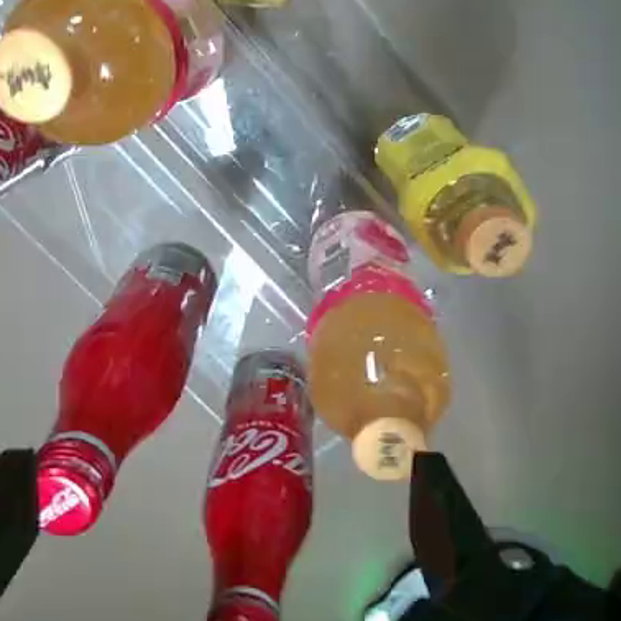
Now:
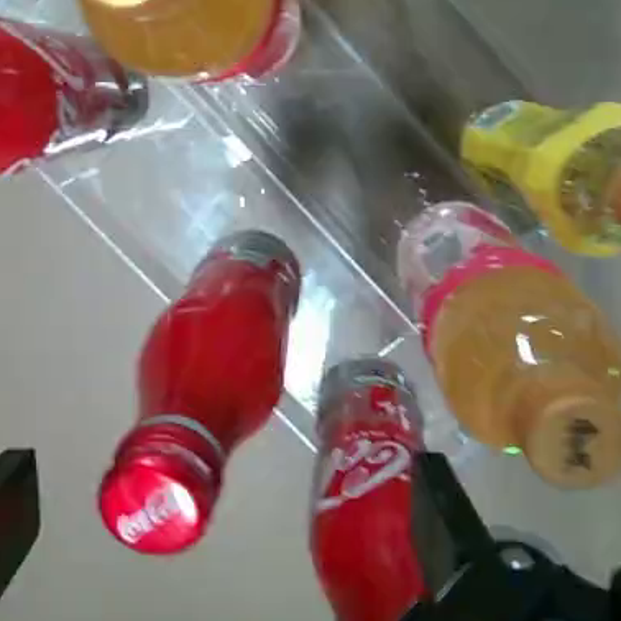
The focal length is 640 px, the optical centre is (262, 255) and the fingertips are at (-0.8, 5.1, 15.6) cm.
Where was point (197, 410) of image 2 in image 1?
[99, 426]
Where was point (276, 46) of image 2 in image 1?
[197, 79]
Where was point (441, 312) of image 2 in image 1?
[319, 325]
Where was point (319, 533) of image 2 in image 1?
[207, 506]
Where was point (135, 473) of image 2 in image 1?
[46, 479]
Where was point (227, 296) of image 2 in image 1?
[137, 318]
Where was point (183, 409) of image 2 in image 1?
[86, 426]
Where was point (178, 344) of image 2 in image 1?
[90, 367]
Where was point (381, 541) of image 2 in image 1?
[253, 518]
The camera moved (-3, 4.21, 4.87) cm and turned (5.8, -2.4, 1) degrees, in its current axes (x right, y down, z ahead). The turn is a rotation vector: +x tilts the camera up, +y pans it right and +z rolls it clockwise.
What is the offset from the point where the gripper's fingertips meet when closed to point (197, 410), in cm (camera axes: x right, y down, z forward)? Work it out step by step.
In image 1: (99, 426)
Lens distortion: small
Without the rotation = (99, 426) rotated by (-5.8, 2.4, -1) degrees = (126, 498)
Shift in y = 498 − 410 = 88 px
Pixels from centre = 498 − 255 = 243 px
Depth = (focal length × move down − pixels from centre × move ahead) / shift = (640 × 4.21 − 243 × 4.87) / 88 = (2694.4 − 1183.41) / 88 = 1510.99 / 88 = 17.2 cm
Right of the camera = (x − centre x) × depth / focal length = (197 − 262) × 17.2 / 640 = -1.7 cm
Down from the camera = (y − centre y) × depth / focal length = (410 − 255) × 17.2 / 640 = 4.2 cm
Offset = (right, down, depth) − fingertips = (-1.7, 4.2, 17.2) − (-0.8, 5.1, 15.6) = (-0.9, -0.9, 1.6) cm
Between the fingers? no
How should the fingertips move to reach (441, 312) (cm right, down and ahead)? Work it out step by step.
In image 1: (319, 325)
Lens distortion: small
Without the rotation = (319, 325) rotated by (-5.8, 2.4, -1) degrees = (349, 391)
Shift in x = 349 − 441 = -92 px
Pixels from centre = 349 − 262 = 87 px
Depth = (focal length × move right − pixels from centre × move ahead) / shift = (640 × (-3) − 87 × 4.87) / (-92) = (-1920 − 423.69) / (-92) = -2343.69 / (-92) = 25.5 cm
Right of the camera = (x − centre x) × depth / focal length = (441 − 262) × 25.5 / 640 = 7.1 cm
Down from the camera = (y − centre y) × depth / focal length = (312 − 255) × 25.5 / 640 = 2.3 cm
Offset = (right, down, depth) − fingertips = (7.1, 2.3, 25.5) − (-0.8, 5.1, 15.6) = (7.9, -2.8, 9.9) cm
Between the fingers? no
